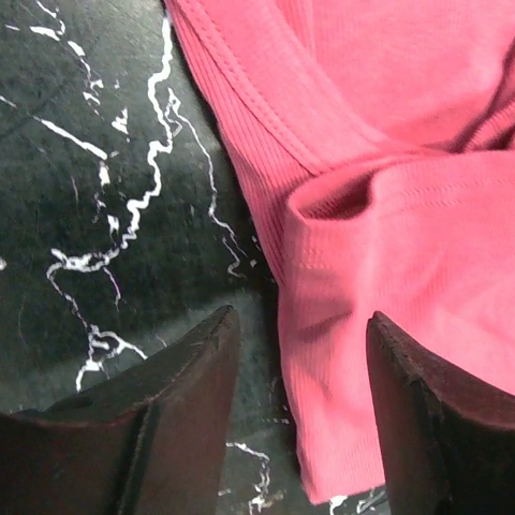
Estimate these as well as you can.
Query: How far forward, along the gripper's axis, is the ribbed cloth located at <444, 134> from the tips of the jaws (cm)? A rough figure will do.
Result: 6 cm
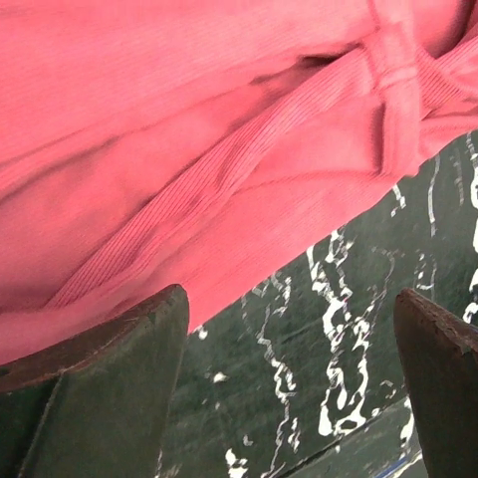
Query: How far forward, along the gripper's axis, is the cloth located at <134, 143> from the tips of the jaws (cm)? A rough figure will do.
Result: 4 cm
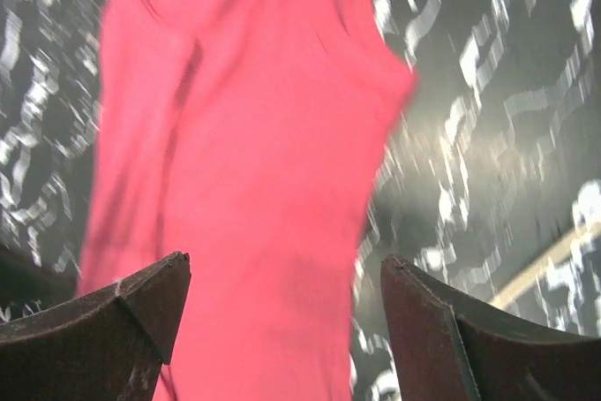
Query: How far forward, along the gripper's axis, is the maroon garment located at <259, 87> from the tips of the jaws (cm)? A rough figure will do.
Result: 19 cm
